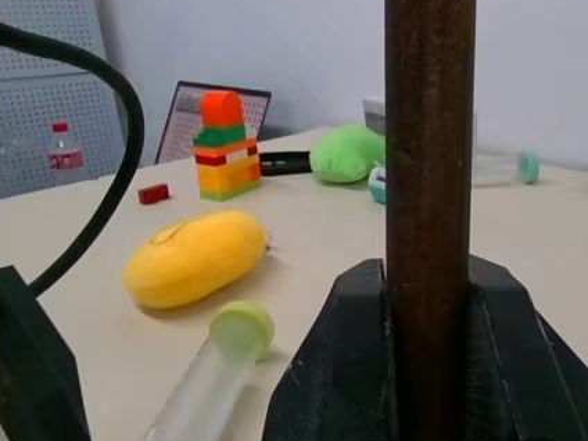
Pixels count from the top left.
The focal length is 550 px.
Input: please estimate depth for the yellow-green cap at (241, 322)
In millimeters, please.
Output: It's 309 millimeters away.
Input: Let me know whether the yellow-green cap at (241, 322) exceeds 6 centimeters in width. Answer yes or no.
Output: No
